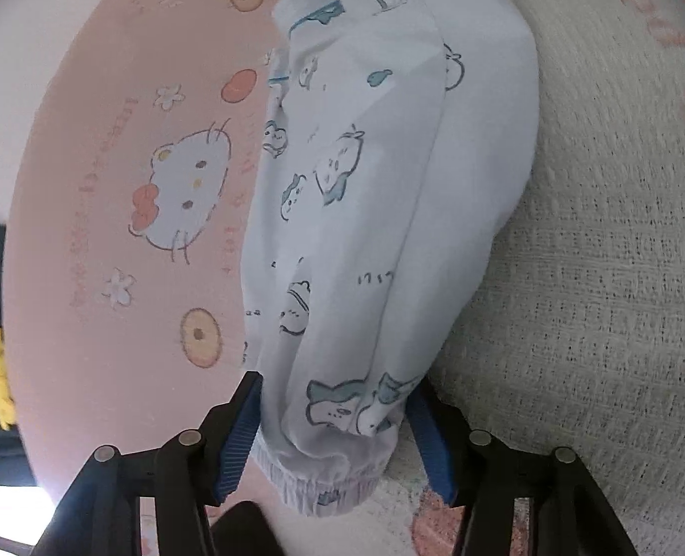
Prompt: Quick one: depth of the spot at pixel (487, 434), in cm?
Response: about 7.2cm

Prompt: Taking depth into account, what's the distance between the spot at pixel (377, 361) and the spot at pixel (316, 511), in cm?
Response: about 8.4cm

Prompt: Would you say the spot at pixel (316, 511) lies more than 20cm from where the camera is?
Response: no

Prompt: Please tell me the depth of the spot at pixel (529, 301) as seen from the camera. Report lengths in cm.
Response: about 8.3cm

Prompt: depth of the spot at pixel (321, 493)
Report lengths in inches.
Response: about 4.1in

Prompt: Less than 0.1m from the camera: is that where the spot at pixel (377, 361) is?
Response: yes

